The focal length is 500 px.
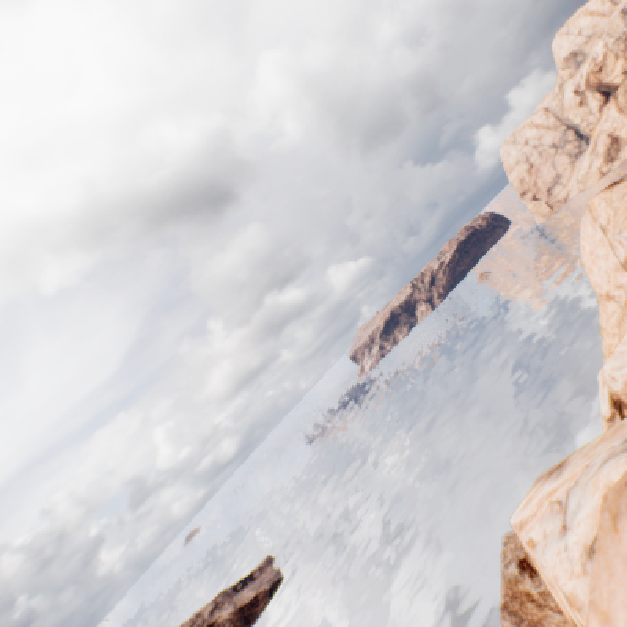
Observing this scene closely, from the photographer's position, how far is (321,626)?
239 feet

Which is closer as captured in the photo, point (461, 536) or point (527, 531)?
point (527, 531)

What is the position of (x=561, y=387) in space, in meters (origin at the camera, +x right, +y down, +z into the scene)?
(31.81, 9.02, 61.61)

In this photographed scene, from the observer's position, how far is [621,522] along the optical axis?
4.41 metres

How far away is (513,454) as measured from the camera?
60.3 metres

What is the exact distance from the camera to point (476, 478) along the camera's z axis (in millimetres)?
64127

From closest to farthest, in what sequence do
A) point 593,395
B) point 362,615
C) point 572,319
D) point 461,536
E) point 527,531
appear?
point 527,531
point 593,395
point 461,536
point 362,615
point 572,319

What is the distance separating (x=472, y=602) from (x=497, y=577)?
3.26 metres

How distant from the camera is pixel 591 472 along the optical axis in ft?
29.7

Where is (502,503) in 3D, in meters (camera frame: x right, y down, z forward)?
(20.78, 19.99, 54.80)

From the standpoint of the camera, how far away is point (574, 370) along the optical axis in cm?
6196

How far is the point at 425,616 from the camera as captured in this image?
52.6 metres

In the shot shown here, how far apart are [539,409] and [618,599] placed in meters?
64.9

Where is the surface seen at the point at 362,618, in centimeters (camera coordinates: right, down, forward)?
(659, 3527, 6417)

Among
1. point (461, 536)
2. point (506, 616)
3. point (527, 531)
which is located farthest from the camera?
point (461, 536)

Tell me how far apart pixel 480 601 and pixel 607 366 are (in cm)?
3772

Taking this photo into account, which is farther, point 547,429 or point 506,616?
point 547,429

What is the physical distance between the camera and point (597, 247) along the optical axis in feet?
103

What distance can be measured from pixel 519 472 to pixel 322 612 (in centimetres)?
3694

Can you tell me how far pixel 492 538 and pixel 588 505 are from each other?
4906 cm

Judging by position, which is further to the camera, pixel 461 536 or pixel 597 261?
pixel 461 536

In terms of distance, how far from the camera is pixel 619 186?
26.0 metres

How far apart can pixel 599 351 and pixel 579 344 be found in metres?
6.29
